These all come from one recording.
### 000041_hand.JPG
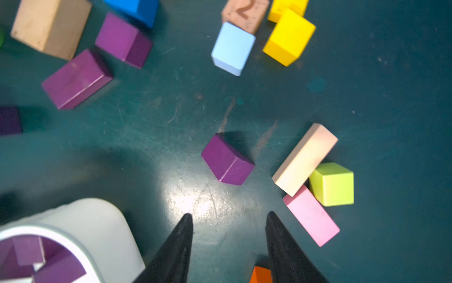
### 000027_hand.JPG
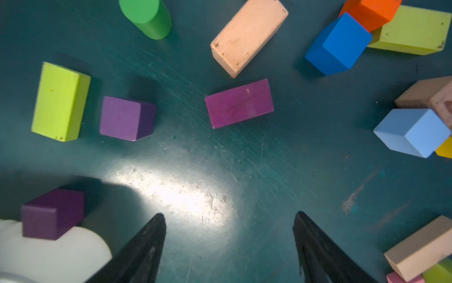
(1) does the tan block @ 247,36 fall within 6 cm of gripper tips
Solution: No
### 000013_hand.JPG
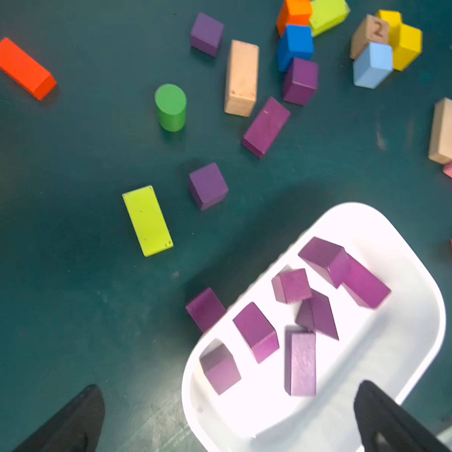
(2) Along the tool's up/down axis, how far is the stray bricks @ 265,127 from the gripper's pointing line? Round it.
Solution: Up: 7 cm
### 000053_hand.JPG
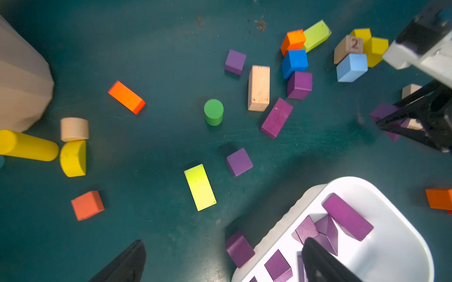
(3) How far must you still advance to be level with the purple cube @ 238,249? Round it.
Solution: 7 cm
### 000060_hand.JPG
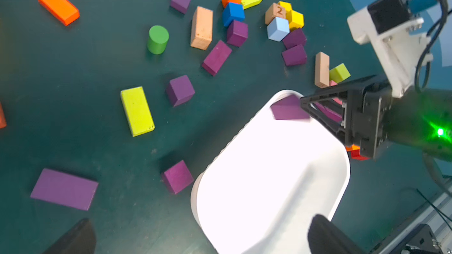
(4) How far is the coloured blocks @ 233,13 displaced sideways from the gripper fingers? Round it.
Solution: Right: 6 cm
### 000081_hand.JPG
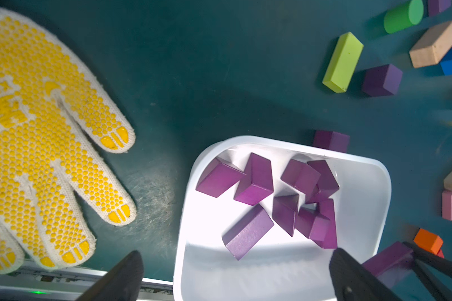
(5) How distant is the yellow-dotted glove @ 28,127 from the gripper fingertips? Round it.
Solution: 18 cm
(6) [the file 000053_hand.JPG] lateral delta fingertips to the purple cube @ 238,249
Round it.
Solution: Right: 2 cm
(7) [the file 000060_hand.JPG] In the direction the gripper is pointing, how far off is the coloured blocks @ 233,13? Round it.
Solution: 35 cm
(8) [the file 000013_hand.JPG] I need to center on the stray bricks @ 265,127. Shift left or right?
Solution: Right
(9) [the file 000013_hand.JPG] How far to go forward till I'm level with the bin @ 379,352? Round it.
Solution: 13 cm
